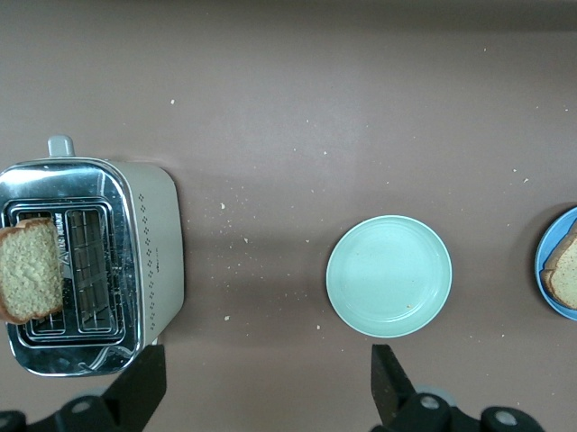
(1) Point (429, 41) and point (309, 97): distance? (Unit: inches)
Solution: around 7.9 inches
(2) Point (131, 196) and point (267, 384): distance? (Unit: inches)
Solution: around 15.5 inches
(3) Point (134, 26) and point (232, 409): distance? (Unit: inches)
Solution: around 25.0 inches
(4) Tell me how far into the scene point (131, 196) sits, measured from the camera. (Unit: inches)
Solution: around 15.0 inches
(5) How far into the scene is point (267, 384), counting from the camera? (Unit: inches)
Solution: around 23.3 inches
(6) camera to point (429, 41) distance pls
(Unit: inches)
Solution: around 20.8 inches
